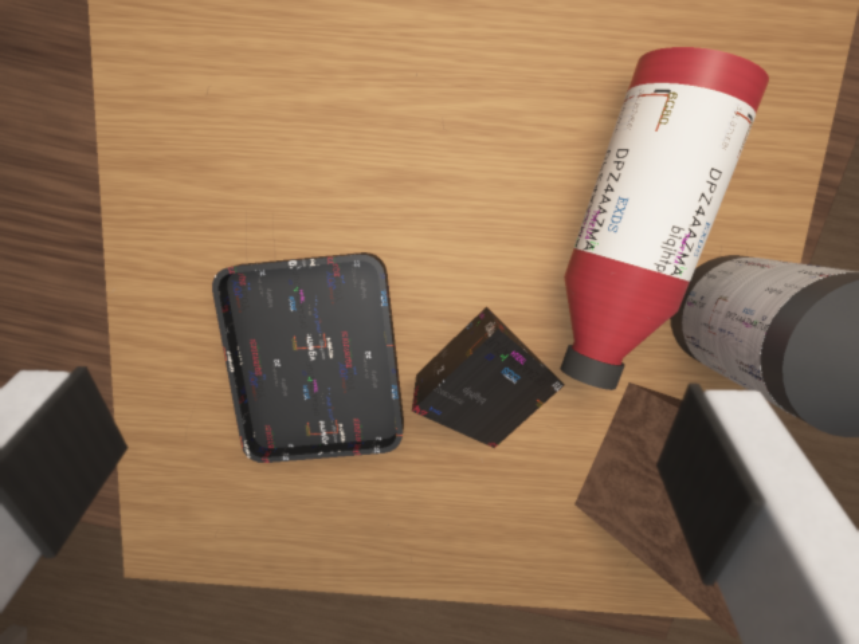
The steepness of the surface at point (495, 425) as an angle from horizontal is 40°.
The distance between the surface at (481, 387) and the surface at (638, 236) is 4.0 in.
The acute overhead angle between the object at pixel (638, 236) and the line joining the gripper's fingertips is 75°.
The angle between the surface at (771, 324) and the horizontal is 89°.
